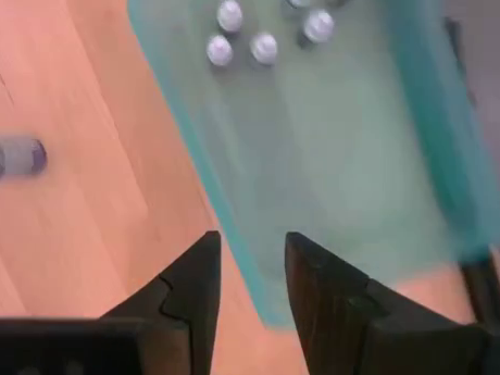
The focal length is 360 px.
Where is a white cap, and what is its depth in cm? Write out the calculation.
Location: (262, 45)
Edges: (264, 33), (264, 64)
Apparent span = 64 − 33 = 31 px
Actual span ≈ 2.1 cm
Distance from the camera = focal length × actual span / apparent span = 360 × 2.1 / 31 = 24.4 cm
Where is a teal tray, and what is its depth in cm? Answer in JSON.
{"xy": [339, 155], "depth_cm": 30.0}
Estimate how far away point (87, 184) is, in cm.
30.6
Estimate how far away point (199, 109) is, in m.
0.297
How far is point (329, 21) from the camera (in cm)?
24.7
